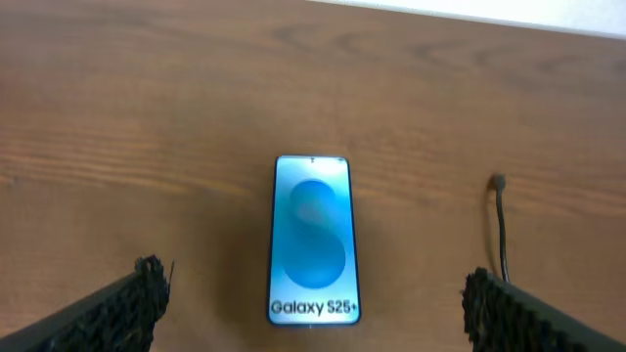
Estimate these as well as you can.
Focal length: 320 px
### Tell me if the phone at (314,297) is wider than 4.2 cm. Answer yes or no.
Yes.

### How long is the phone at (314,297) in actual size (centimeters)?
Approx. 15.4 cm.

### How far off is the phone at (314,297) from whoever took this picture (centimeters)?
Approx. 25.3 cm.

